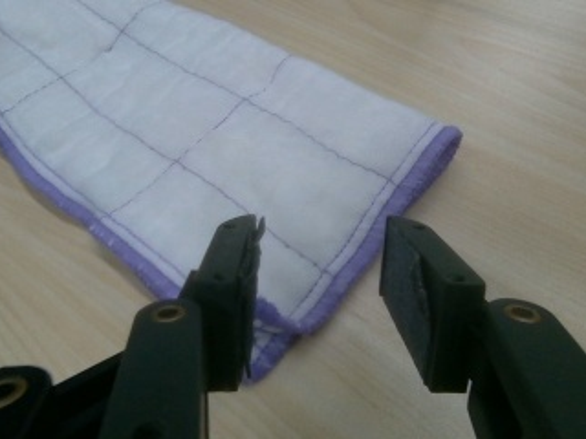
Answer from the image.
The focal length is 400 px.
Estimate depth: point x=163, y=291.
0.153 m

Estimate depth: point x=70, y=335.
0.149 m

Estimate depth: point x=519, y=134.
0.180 m

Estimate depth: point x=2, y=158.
0.197 m

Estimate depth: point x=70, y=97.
0.215 m

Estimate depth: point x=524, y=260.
0.151 m

